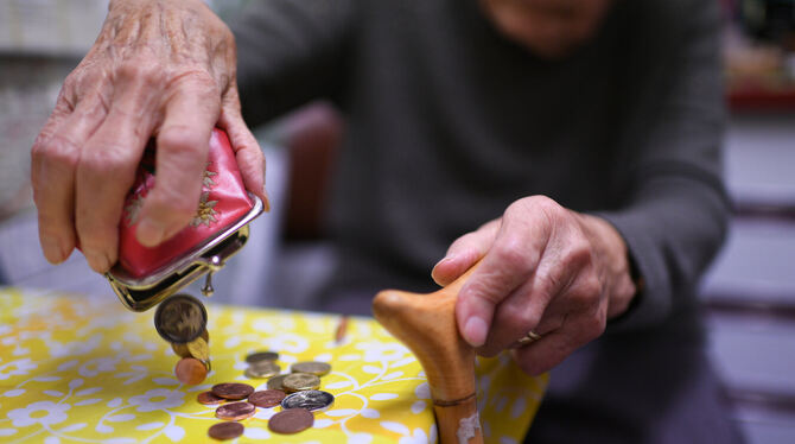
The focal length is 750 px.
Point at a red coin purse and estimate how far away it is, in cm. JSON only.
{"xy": [194, 240], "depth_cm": 30.0}
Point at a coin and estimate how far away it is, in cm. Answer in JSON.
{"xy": [180, 318], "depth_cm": 33.5}
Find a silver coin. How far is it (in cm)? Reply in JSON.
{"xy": [309, 400], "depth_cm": 30.2}
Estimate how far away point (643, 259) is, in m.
0.401
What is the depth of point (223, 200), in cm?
30.9
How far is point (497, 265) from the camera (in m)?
0.293
